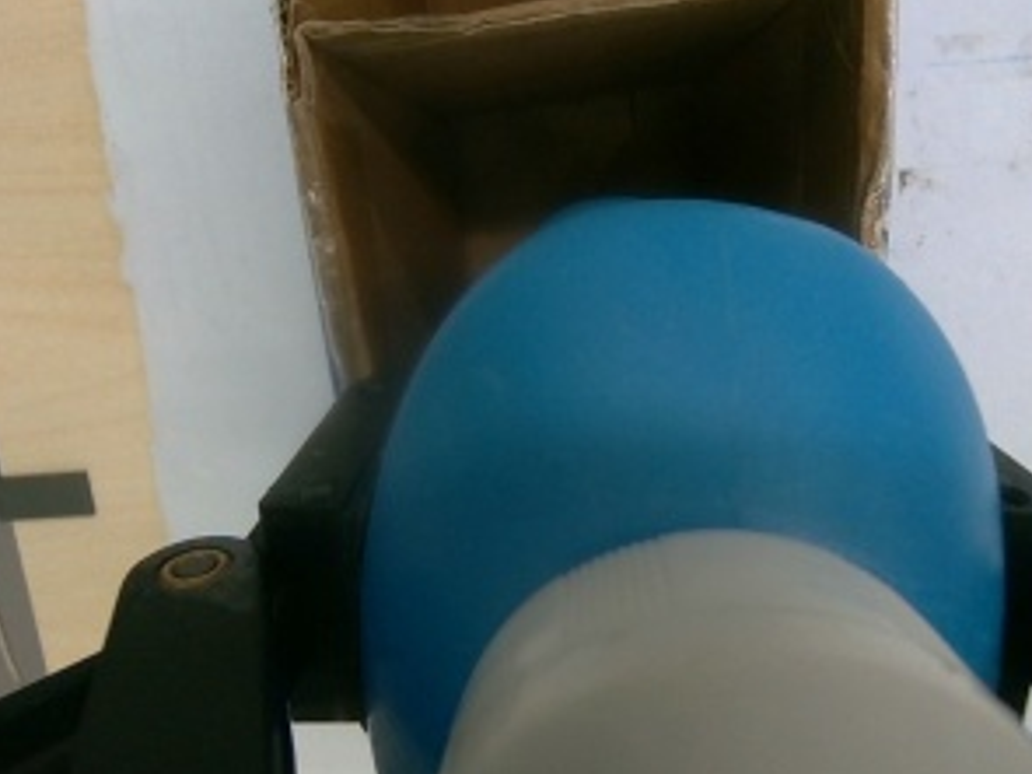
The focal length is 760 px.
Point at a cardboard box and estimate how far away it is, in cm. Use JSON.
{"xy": [529, 33], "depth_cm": 13.9}
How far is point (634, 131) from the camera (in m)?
0.29
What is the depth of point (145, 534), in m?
0.35
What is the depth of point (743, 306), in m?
0.07
